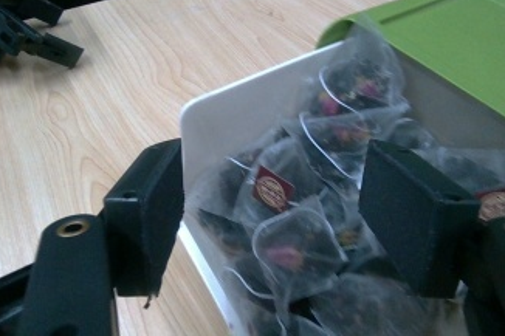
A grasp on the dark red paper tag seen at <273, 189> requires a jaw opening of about 18 mm.
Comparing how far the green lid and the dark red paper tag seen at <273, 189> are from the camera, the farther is the green lid.
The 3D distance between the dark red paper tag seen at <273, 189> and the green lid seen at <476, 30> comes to 147 mm.
